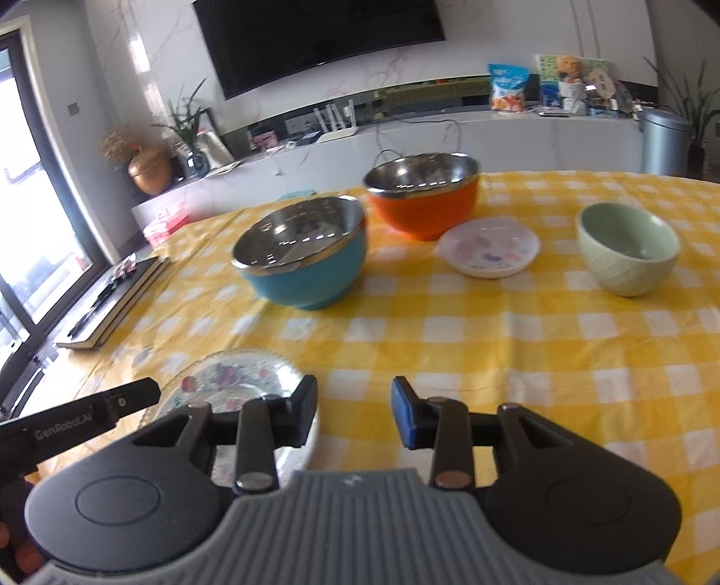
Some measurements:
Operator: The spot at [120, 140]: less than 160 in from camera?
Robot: yes
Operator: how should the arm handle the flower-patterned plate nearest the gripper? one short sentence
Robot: Grip it gently by the rim and keep it level so it doesn't slip or chip.
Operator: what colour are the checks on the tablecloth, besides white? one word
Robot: Yellow
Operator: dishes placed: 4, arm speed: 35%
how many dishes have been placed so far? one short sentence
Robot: 4 dishes have been placed so far.
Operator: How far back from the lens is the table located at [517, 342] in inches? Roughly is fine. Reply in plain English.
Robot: 9 in from the camera.
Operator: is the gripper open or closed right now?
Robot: It's open
